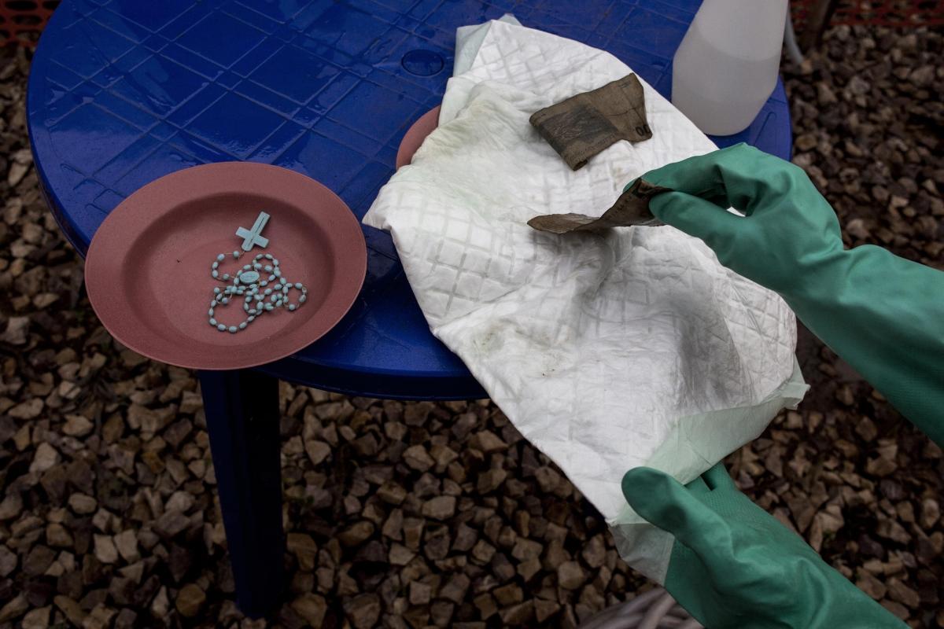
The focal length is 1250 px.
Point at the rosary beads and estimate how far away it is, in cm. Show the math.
Position in the image: (253, 287)
Opposite edges: (208, 311), (282, 273)
Size in the image = √((282 - 208)² + (311 - 273)²) = 83 px
Physical size ≈ 7.2 cm
Distance from the camera = focal length · physical size / size in the image = 1250 · 7.2 / 83 = 108.4 cm
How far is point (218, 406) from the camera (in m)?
1.13
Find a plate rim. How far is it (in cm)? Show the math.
Position in the image: (143, 222)
Opposite edges: (86, 254), (364, 259)
Size in the image = √((364 - 86)² + (259 - 254)²) = 278 px
Physical size ≈ 24.0 cm
Distance from the camera = focal length · physical size / size in the image = 1250 · 24.0 / 278 = 107.9 cm
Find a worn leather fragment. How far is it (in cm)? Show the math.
Position in the image: (610, 217)
Opposite edges: (532, 226), (669, 190)
Size in the image = √((669 - 532)² + (226 - 190)²) = 142 px
Physical size ≈ 11.9 cm
Distance from the camera = focal length · physical size / size in the image = 1250 · 11.9 / 142 = 104.8 cm
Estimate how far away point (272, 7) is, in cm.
135.2
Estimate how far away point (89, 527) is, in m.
1.50
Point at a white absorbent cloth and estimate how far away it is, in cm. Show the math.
Position in the image: (584, 293)
Opposite edges: (451, 79), (700, 471)
Size in the image = √((700 - 451)² + (471 - 79)²) = 464 px
Physical size ≈ 40.3 cm
Distance from the camera = focal length · physical size / size in the image = 1250 · 40.3 / 464 = 108.6 cm
